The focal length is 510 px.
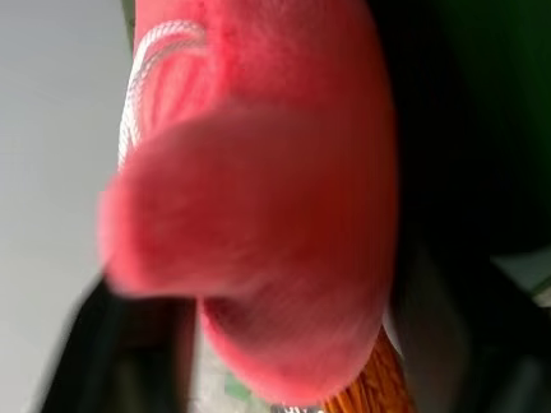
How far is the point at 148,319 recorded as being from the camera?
0.229 feet

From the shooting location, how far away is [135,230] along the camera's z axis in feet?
0.201

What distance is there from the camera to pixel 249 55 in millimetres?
69

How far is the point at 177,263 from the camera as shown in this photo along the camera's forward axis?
0.062 metres

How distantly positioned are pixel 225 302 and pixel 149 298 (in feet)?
0.036

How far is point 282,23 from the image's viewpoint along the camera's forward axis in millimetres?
70

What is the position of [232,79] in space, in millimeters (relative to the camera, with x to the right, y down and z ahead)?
(-6, -18, 69)

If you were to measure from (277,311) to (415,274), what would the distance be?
25mm

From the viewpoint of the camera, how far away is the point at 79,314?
0.237ft

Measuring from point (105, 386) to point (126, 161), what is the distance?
30 mm

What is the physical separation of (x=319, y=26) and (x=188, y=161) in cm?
2.8

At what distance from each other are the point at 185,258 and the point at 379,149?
0.032 m

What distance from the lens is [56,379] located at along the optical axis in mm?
67

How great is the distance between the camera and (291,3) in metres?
0.071

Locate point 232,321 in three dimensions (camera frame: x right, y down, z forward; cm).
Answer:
(-0.6, 1.6, 7.2)

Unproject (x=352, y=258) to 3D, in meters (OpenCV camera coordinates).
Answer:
(0.011, 0.007, 0.071)

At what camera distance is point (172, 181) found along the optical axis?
6.3 cm

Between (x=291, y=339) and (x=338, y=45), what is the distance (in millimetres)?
43
